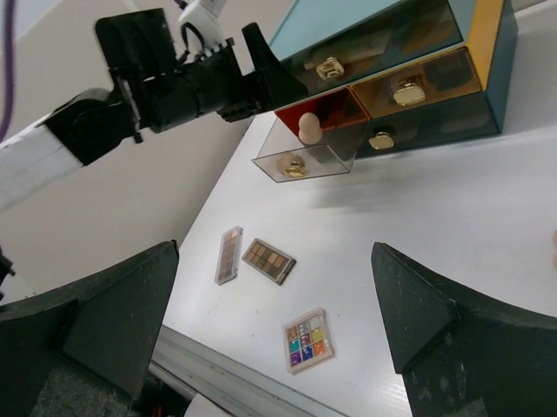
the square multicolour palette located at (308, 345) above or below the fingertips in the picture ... below
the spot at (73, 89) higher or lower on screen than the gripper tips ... higher
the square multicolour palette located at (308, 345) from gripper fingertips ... 0.363 metres
